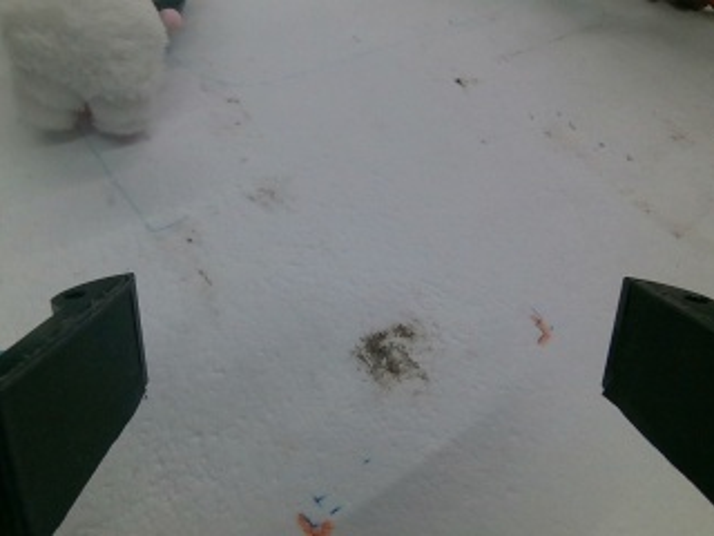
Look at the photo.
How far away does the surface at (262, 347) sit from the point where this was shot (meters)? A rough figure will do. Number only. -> 0.15
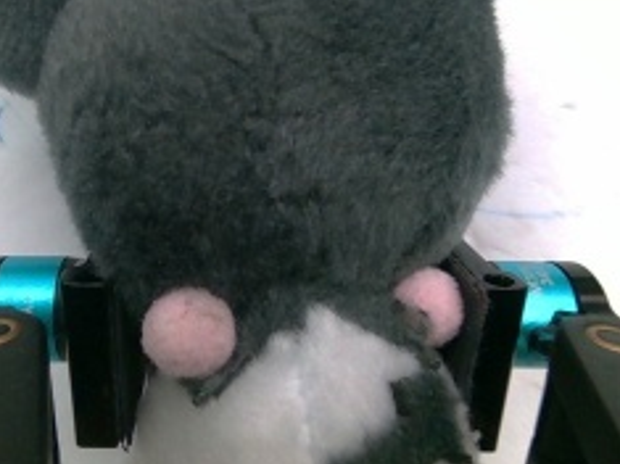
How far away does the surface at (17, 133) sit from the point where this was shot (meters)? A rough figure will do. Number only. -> 0.11
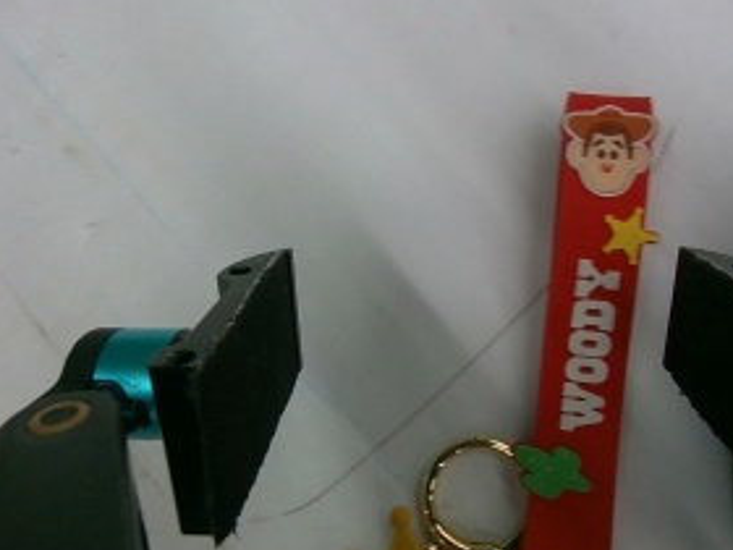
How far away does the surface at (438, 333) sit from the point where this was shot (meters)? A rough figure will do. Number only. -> 0.12
